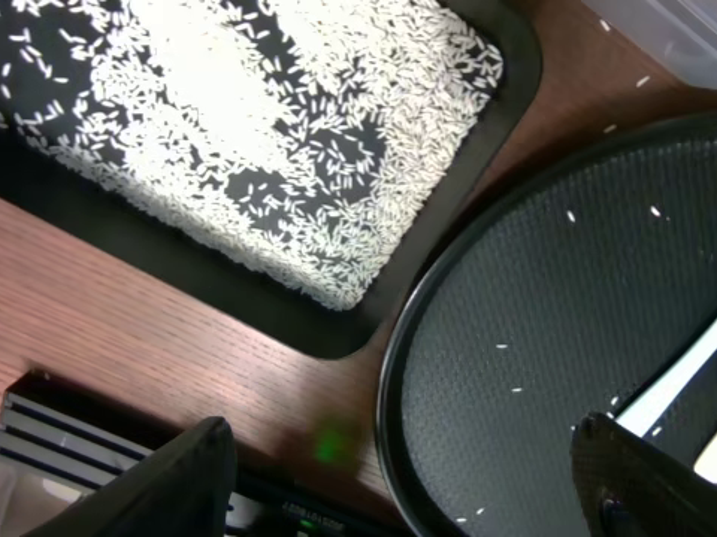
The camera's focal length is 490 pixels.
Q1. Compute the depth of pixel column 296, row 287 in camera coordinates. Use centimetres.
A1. 28.3 cm

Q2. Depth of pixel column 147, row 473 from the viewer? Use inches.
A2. 2.9 in

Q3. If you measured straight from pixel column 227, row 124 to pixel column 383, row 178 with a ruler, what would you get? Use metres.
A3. 0.083 m

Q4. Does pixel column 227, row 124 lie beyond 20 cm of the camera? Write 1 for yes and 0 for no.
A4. 1

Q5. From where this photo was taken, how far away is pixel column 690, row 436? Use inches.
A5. 11.6 in

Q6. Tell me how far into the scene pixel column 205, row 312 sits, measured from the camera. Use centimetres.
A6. 30.2 cm

